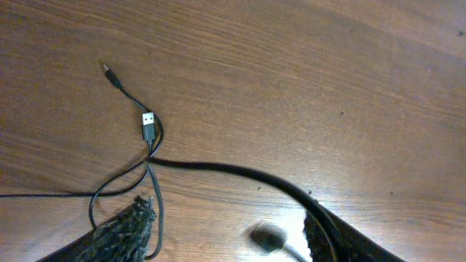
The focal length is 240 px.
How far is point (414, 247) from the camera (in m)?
0.378
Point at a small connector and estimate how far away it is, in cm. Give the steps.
Position in the image: (148, 116)
Opposite edges: (148, 112), (148, 144)
Size in the image = 144 - 112 = 32 px
Actual size ≈ 3.5 cm
Distance from the camera = focal length · actual size / size in the image = 240 · 3.5 / 32 = 26.2 cm
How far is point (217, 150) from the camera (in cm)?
28.3
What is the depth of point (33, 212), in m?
0.240
